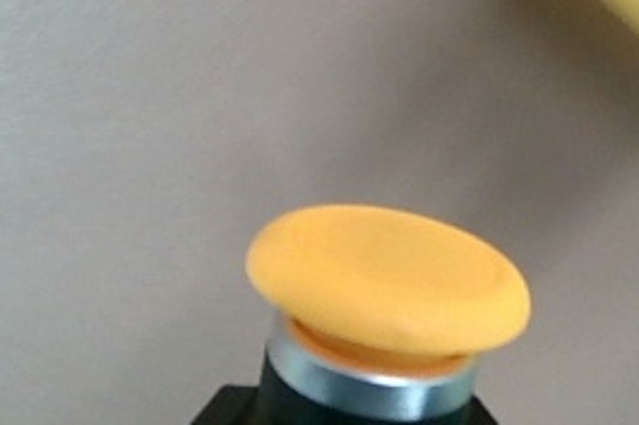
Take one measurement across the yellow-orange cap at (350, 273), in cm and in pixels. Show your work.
True span ≈ 3.9 cm
Endpoints: (247, 256), (527, 303)
Span in pixels = √((527 - 247)² + (303 - 256)²) = 284 px
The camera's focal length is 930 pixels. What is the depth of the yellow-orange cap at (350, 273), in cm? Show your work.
Depth = focal length × true span / span in pixels = 930 × 3.9 / 284 = 12.8 cm
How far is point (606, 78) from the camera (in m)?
0.26
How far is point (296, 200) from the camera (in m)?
0.26
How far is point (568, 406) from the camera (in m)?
0.28
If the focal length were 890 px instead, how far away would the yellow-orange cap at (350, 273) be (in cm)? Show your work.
Depth = focal length × true span / span in pixels = 890 × 3.9 / 284 = 12.2 cm
